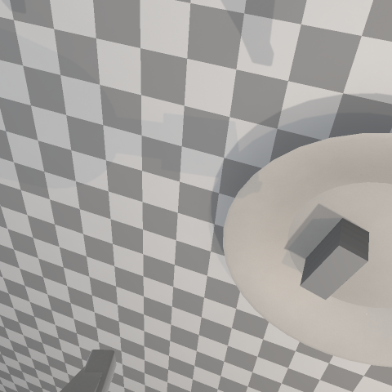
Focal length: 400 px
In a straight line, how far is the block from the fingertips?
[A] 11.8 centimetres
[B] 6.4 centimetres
A
